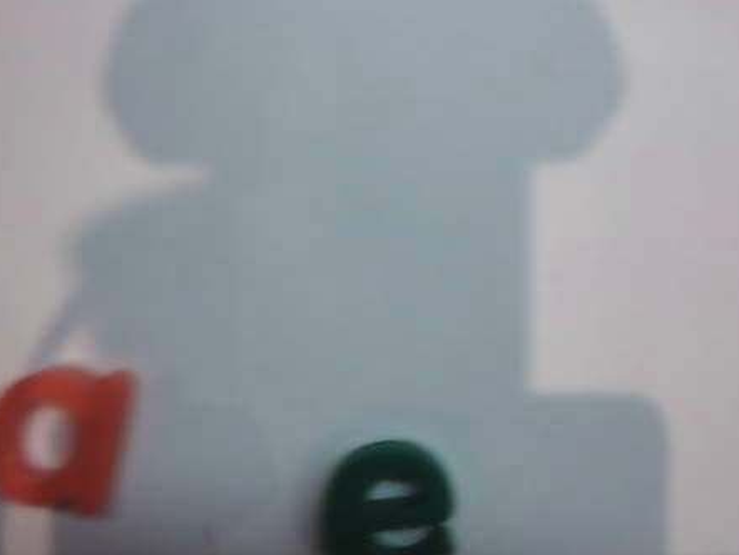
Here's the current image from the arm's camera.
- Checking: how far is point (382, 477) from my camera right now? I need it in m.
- Approximately 0.126 m.
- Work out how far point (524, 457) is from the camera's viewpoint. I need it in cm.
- Approximately 13.2 cm.
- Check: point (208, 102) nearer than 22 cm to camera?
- Yes.
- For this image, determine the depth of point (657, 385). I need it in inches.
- Approximately 5.2 in.
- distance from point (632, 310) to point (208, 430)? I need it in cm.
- Approximately 7.7 cm.
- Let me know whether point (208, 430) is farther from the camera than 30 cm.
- No.
